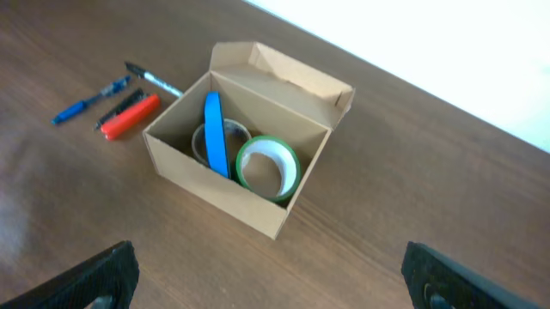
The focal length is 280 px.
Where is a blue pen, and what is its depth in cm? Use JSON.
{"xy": [117, 86], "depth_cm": 47.8}
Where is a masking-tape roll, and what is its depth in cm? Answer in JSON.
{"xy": [266, 145], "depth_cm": 39.1}
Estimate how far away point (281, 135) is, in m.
0.421
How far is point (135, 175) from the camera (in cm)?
40.0
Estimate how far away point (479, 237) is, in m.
0.426
